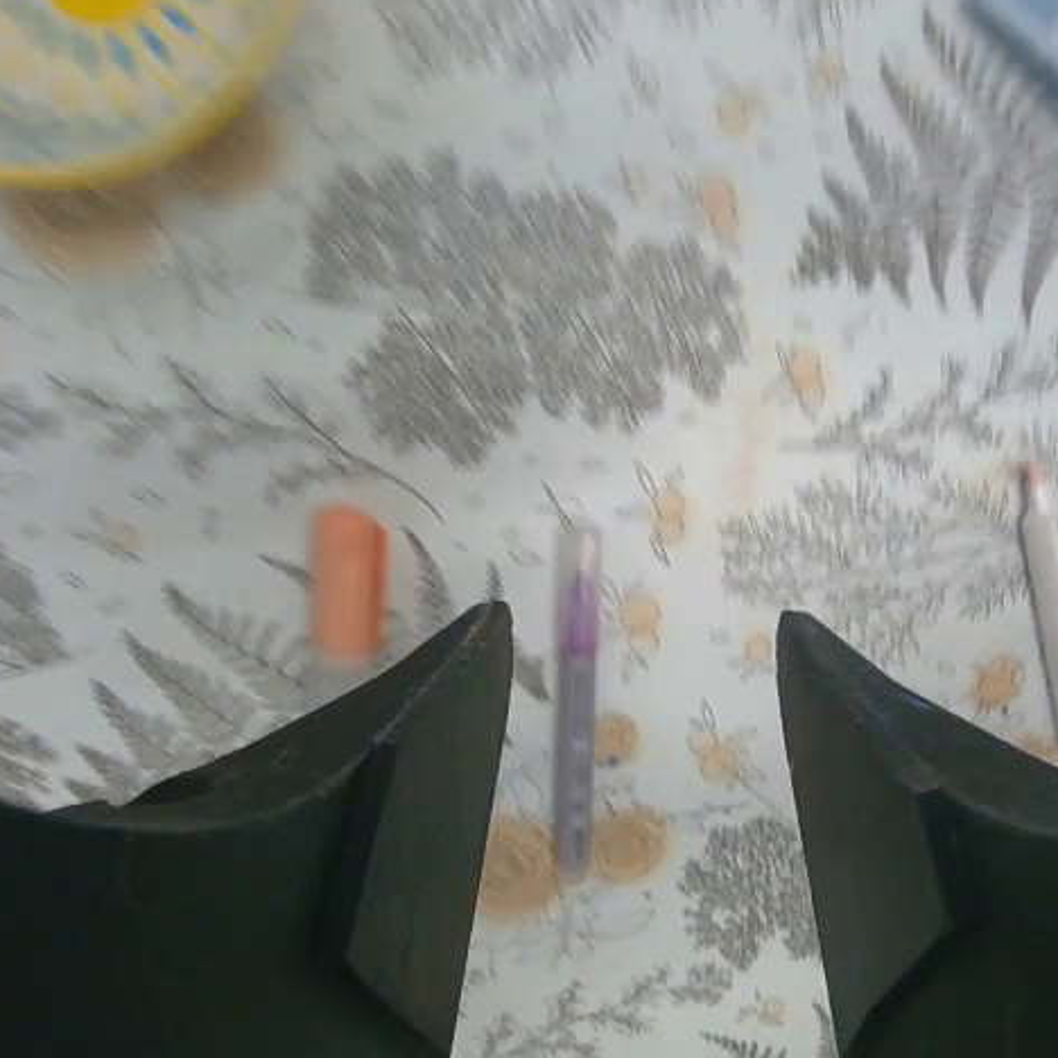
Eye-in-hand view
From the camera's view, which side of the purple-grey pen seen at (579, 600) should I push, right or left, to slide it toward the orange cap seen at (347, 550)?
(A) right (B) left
A
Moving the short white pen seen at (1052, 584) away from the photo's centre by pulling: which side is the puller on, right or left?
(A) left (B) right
B
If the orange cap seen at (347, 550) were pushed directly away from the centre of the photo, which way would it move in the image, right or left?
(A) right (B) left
B
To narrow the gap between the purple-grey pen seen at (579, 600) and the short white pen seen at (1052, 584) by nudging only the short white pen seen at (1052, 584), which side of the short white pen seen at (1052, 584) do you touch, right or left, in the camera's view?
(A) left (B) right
B
